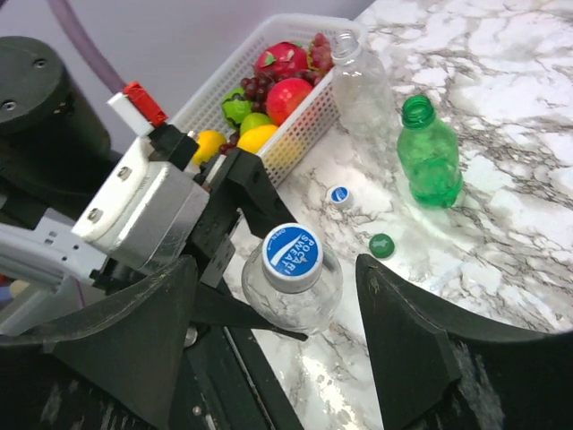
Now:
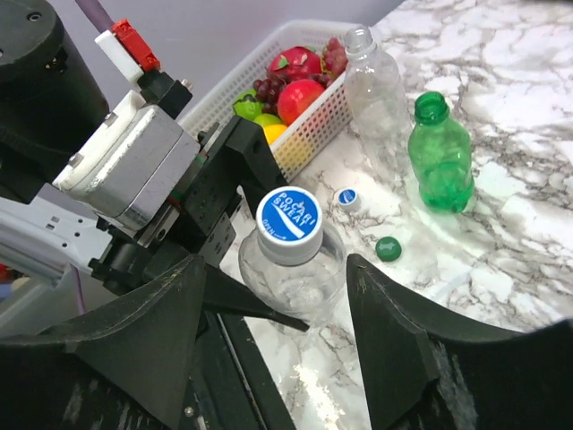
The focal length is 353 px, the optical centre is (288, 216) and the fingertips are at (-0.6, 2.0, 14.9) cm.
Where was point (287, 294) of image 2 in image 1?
[290, 313]
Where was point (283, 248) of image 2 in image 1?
[287, 282]
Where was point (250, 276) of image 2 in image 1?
[253, 297]
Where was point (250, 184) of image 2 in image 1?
[250, 209]
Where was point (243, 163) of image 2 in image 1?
[245, 193]
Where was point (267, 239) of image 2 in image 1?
[272, 274]
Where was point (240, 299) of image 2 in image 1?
[243, 318]
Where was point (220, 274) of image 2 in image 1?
[224, 296]
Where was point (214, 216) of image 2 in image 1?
[217, 239]
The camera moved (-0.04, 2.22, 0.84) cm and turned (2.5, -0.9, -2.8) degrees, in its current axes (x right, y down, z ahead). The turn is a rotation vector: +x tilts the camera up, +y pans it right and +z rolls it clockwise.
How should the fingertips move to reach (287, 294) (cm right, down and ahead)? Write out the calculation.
Match in image 1: (290, 313)
Lens distortion: small
Corrected for the turn = (290, 313) rotated by (-2.5, 0.9, 2.8) degrees = (290, 330)
Parallax in y = 330 - 294 = 36 px
Pixels from centre = 330 - 216 = 114 px
Depth = (focal length * move down - pixels from centre * move ahead) / parallax = (353 * 2.22 - 114 * 0.84) / 36 = (783.66 - 95.76) / 36 = 687.9 / 36 = 19.1 cm
Right of the camera = (x - centre x) * depth / focal length = (287 - 288) * 19.1 / 353 = -0.1 cm
Down from the camera = (y - centre y) * depth / focal length = (294 - 216) * 19.1 / 353 = 4.2 cm
Offset = (right, down, depth) - fingertips = (-0.1, 4.2, 19.1) - (-0.6, 2.0, 14.9) = (0.5, 2.2, 4.2) cm
Would closing now pinch that exact spot? no
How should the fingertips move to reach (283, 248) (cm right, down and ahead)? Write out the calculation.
Match in image 1: (287, 282)
Lens distortion: small
Corrected for the turn = (287, 282) rotated by (-2.5, 0.9, 2.8) degrees = (289, 298)
Parallax in y = 298 - 248 = 50 px
Pixels from centre = 298 - 216 = 82 px
Depth = (focal length * move down - pixels from centre * move ahead) / parallax = (353 * 2.22 - 82 * 0.84) / 50 = (783.66 - 68.88) / 50 = 714.78 / 50 = 14.3 cm
Right of the camera = (x - centre x) * depth / focal length = (283 - 288) * 14.3 / 353 = -0.2 cm
Down from the camera = (y - centre y) * depth / focal length = (248 - 216) * 14.3 / 353 = 1.3 cm
Offset = (right, down, depth) - fingertips = (-0.2, 1.3, 14.3) - (-0.6, 2.0, 14.9) = (0.4, -0.7, -0.6) cm
Would closing now pinch that exact spot? yes
